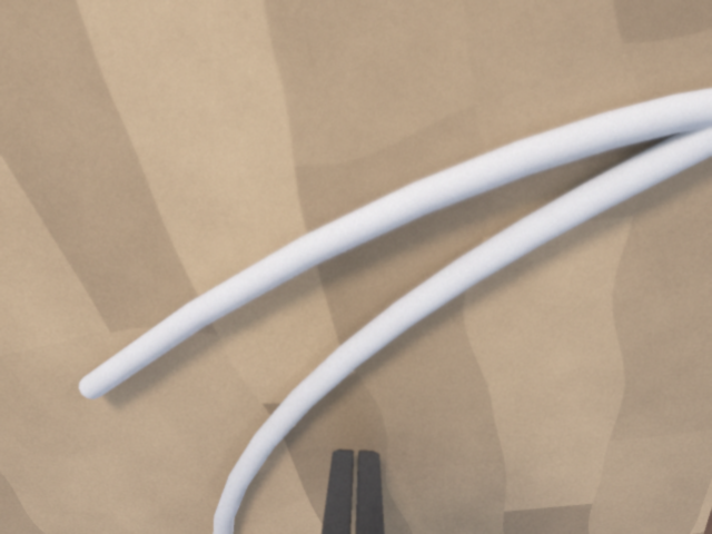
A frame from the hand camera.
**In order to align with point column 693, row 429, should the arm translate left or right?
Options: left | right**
right

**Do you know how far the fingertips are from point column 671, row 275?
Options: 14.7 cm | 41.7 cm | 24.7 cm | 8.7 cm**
8.7 cm

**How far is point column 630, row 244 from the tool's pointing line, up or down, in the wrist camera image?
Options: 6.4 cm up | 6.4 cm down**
6.4 cm up

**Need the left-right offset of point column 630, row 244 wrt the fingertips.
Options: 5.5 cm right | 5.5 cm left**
5.5 cm right

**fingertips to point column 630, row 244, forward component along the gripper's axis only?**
0.5 cm

